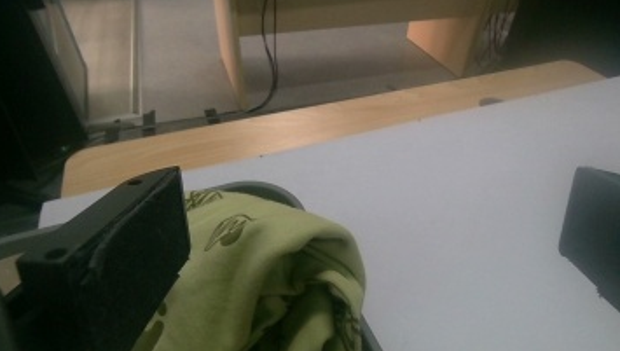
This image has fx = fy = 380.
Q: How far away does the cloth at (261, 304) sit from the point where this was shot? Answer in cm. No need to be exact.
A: 16
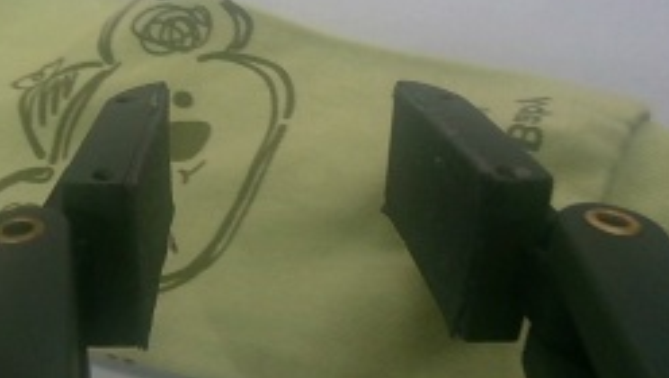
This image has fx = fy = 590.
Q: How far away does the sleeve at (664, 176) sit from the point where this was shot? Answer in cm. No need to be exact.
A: 12
